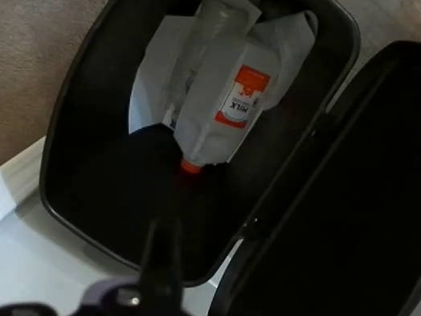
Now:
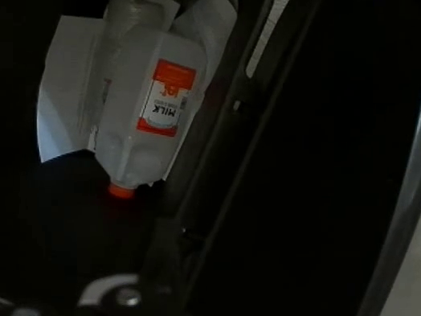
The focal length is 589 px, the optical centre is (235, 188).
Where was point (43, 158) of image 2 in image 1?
[131, 129]
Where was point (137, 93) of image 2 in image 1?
[220, 91]
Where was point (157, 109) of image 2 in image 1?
[234, 106]
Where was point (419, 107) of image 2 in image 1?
out of view
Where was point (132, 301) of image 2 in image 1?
on the gripper
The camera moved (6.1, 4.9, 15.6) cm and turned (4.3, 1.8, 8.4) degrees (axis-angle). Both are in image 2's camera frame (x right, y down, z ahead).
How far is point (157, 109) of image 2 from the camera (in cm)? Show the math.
Match in image 1: (234, 106)
Lens distortion: small
Without the rotation = (234, 106) rotated by (-4.3, -1.8, -8.4) degrees = (207, 153)
Parallax in x = 207 - 157 = 50 px
Pixels from centre = 207 - 235 = -28 px
Depth = (focal length * move right - pixels from centre * move ahead) / parallax = (589 * 6.1 - (-28) * 15.6) / 50 = (3592.9 - (-436.8)) / 50 = 4029.7 / 50 = 80.6 cm
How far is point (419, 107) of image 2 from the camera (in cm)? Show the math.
Match in image 1: out of view, so can't triangulate
Estimated depth ~ 25.2 cm
